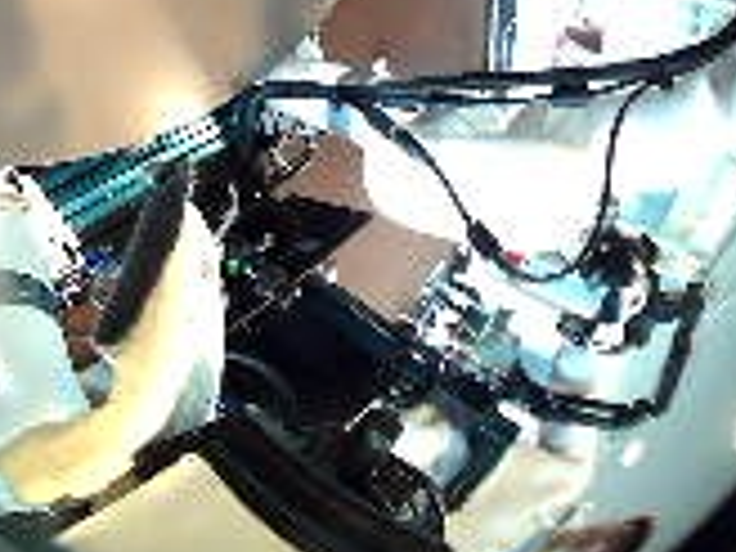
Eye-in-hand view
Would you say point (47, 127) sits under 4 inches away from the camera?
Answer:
Nope.
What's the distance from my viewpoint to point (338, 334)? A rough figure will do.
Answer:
Approximately 32 inches.
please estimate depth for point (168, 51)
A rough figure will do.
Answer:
Approximately 9 inches.
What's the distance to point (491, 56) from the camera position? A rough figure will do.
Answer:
Approximately 106 inches.
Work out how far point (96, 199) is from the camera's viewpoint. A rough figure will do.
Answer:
Approximately 13 inches.
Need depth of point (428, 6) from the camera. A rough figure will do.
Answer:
Approximately 66 inches.
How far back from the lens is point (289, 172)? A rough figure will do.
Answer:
Approximately 22 inches.
